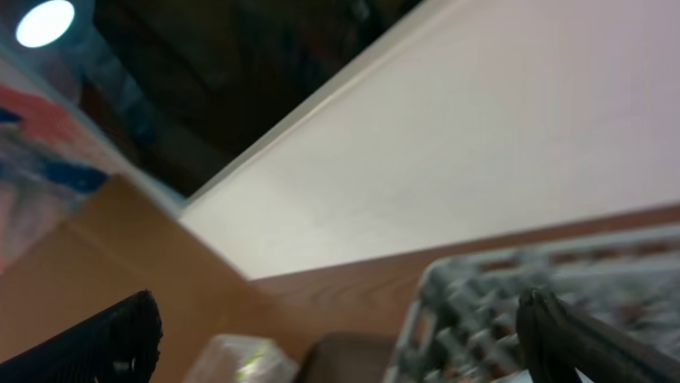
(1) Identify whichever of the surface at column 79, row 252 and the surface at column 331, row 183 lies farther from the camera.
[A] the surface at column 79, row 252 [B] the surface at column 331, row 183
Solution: A
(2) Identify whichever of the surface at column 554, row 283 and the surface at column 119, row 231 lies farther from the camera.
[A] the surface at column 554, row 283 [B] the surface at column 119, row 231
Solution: B
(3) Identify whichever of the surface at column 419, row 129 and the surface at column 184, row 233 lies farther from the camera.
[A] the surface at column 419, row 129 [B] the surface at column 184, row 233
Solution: B
